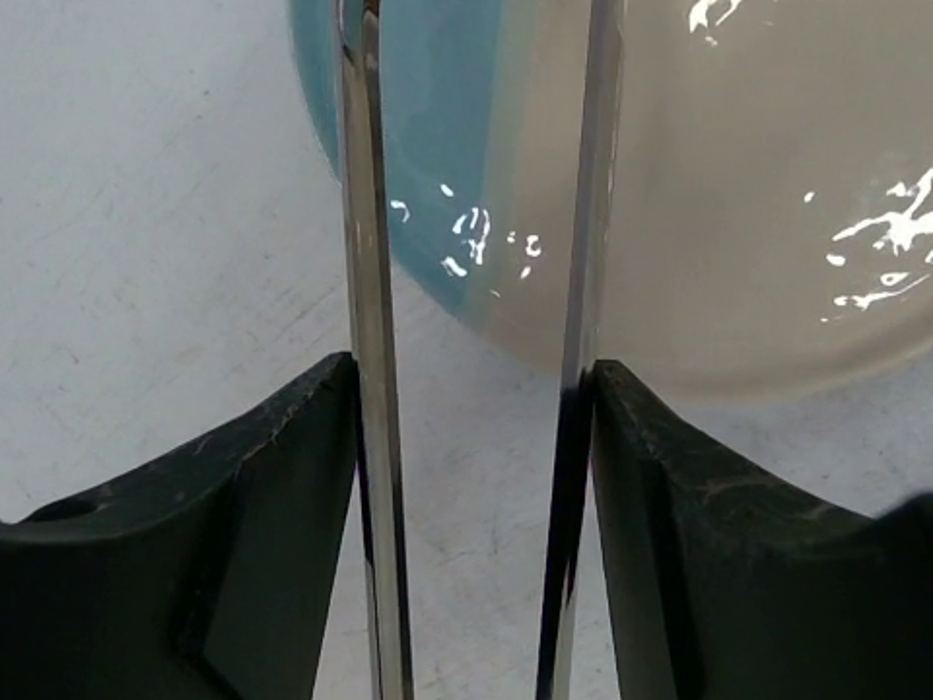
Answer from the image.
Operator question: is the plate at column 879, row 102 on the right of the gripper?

Yes

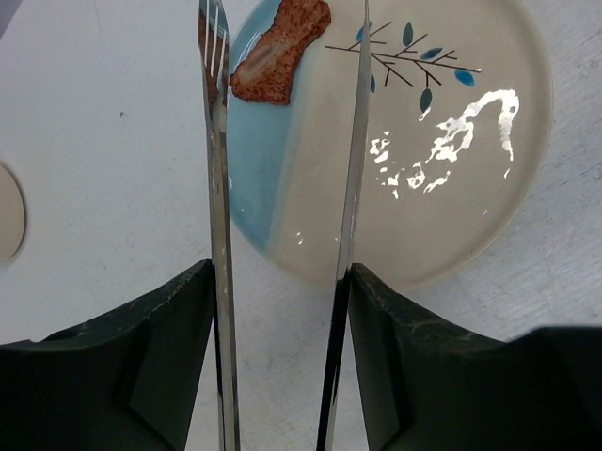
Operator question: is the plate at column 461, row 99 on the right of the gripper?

Yes

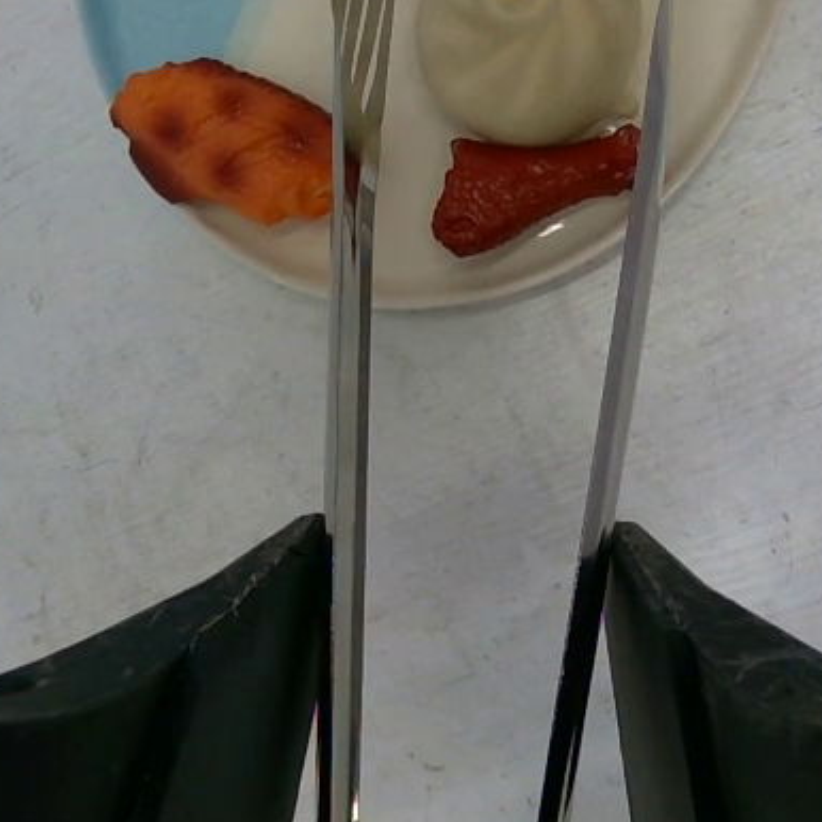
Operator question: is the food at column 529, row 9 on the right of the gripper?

Yes

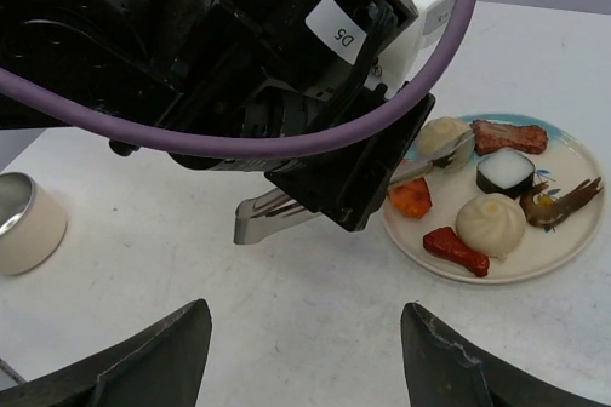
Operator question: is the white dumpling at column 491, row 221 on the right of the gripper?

Yes

